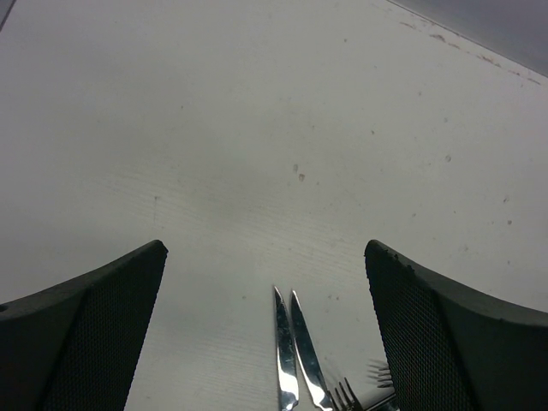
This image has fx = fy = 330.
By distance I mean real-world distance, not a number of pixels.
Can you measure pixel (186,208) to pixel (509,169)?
15.1 in

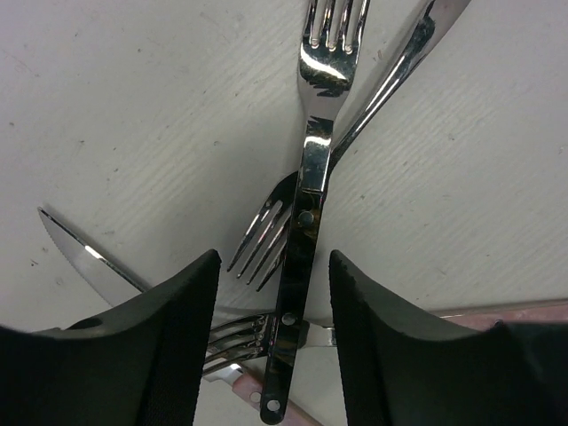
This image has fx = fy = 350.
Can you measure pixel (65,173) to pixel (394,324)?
5.7 in

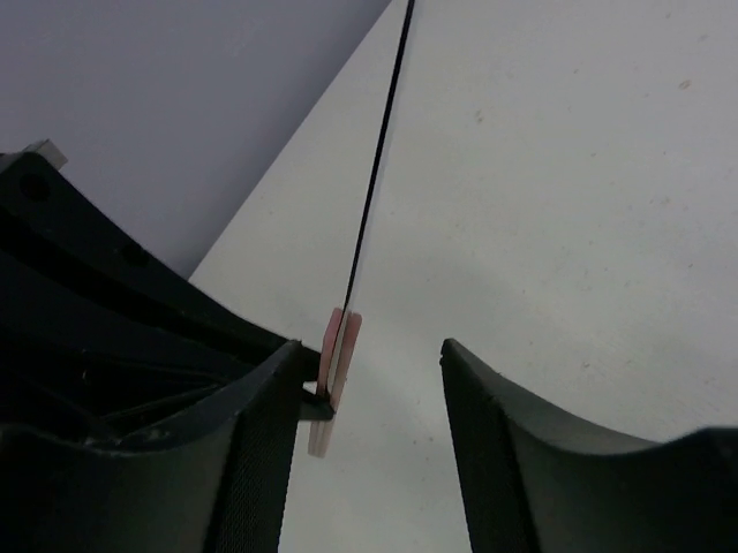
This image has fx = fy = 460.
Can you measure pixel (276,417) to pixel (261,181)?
25.0 in

